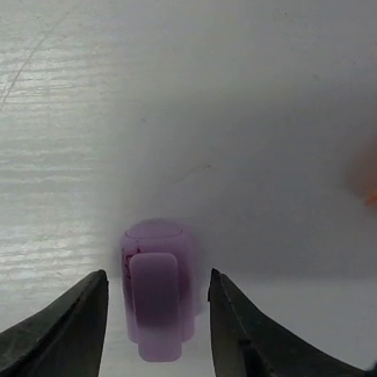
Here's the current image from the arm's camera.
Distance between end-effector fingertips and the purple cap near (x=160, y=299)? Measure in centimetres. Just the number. 1.0
